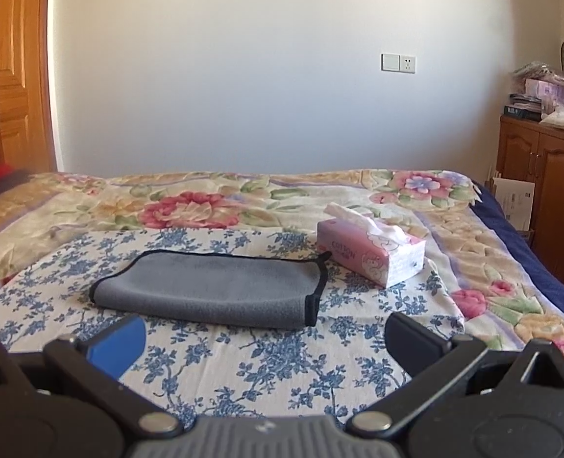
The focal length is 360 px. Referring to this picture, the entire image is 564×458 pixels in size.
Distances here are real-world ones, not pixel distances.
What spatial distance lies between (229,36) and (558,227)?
1.742 meters

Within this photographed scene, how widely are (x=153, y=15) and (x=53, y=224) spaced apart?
1385 millimetres

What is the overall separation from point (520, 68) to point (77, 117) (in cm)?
252.3

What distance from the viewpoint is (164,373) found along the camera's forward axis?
1.100 feet

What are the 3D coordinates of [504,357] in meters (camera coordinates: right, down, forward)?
(0.058, 0.033, 0.077)

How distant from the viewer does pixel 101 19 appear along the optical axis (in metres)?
1.599

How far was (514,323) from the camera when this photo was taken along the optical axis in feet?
1.454

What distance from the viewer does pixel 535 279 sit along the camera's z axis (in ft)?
1.811

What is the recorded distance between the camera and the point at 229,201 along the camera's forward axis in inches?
36.86

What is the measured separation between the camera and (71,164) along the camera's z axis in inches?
77.07

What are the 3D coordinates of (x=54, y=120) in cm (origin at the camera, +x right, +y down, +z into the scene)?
(-137.5, -66.4, 182.3)

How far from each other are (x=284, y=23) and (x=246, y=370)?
1.688 metres

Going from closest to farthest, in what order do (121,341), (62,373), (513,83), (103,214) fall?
1. (62,373)
2. (121,341)
3. (103,214)
4. (513,83)

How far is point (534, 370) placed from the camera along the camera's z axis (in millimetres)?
71

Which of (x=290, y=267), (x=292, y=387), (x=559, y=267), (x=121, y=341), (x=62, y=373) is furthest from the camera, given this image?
(x=559, y=267)

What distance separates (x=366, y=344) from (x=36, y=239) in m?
0.728

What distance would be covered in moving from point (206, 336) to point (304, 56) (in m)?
1.586

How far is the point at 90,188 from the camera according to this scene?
1.031 meters

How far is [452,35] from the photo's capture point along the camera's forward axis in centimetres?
151.0

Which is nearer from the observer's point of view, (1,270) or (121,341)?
(121,341)

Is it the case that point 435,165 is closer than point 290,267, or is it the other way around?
point 290,267

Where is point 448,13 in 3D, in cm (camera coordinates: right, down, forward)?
(85.8, -108.9, 146.7)

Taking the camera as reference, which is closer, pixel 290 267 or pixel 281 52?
pixel 290 267
